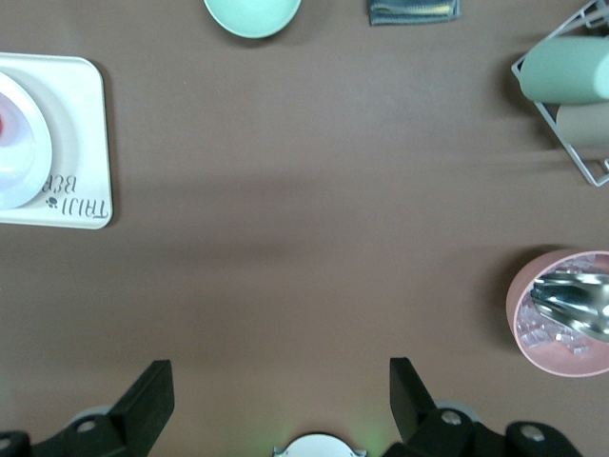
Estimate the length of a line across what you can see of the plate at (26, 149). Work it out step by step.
True size ≈ 17.7 cm
Opposite edges: (26, 91), (26, 202)
Size in the image = 202 - 91 = 111 px
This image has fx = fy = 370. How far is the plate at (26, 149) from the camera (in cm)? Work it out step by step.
Depth = focal length · true size / size in the image = 370 · 17.7 / 111 = 59.0 cm
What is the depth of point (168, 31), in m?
0.541
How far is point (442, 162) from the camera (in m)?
0.564
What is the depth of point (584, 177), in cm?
55.6
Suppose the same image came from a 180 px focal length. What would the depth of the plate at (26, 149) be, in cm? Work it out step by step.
Depth = focal length · true size / size in the image = 180 · 17.7 / 111 = 28.7 cm
